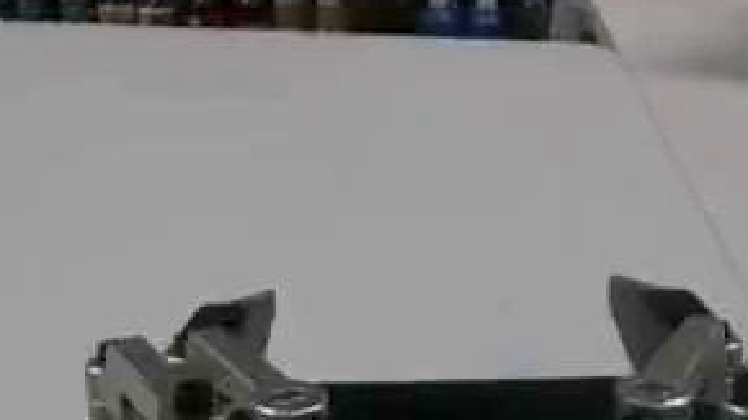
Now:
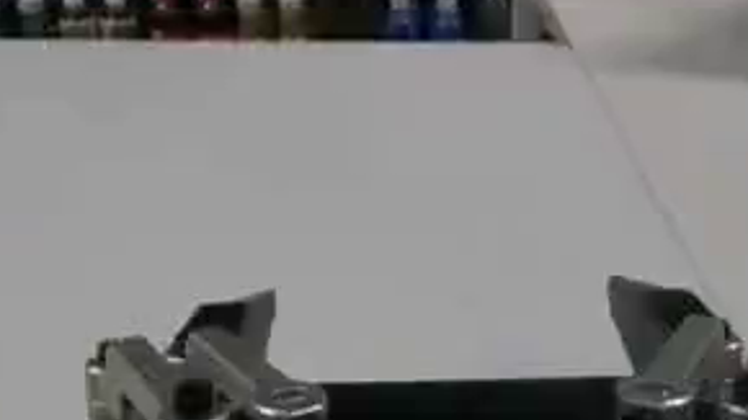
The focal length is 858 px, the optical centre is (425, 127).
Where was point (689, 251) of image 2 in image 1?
[731, 255]
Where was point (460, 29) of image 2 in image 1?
[499, 27]
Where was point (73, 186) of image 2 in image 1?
[102, 173]
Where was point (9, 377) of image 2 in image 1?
[27, 367]
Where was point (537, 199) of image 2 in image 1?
[578, 205]
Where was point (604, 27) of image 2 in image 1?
[649, 29]
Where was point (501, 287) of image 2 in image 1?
[539, 295]
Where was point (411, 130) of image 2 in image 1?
[448, 128]
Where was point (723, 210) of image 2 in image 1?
out of view
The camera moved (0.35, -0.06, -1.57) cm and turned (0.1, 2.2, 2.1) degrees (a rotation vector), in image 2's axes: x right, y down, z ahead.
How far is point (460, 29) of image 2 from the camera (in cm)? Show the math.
Match in image 1: (499, 27)
Lens distortion: small
Without the rotation = (499, 27) rotated by (-0.1, -2.2, -2.1) degrees = (462, 27)
Disparity in x = 462 - 460 = 2 px, too small to triangulate
Estimated depth ≈ 145.0 cm
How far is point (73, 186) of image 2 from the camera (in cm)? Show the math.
Match in image 1: (102, 173)
Lens distortion: small
Without the rotation = (102, 173) rotated by (-0.1, -2.2, -2.1) degrees = (66, 188)
Disparity in x = 66 - 73 = -7 px, too small to triangulate
Estimated depth ≈ 46.4 cm
